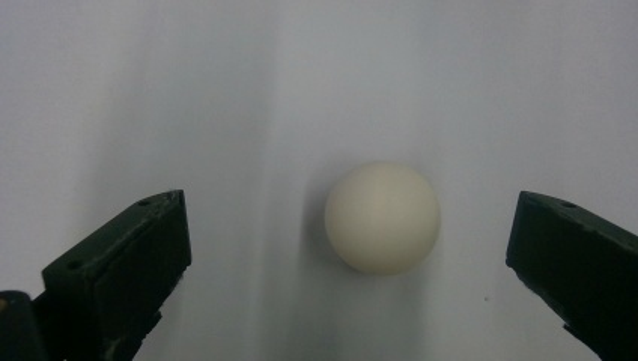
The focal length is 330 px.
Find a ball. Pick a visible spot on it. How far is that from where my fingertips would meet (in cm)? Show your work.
Where the fingertips would meet: pixel (346, 202), depth ≈ 11.4 cm
Ball: pixel (382, 218), depth ≈ 10.2 cm
Ahead = object depth - fingertip depth = 10.2 - 11.4 = -1.2 cm
Right of the fingertips ≈ 1.0 cm
Down from the fingertips ≈ 0.4 cm
Total distance = √(ahead² + right² + down²) = √((-1.2)² + 1.0² + 0.4²) = 1.6 cm
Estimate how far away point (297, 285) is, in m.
0.14
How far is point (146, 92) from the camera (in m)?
0.15
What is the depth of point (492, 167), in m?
0.14
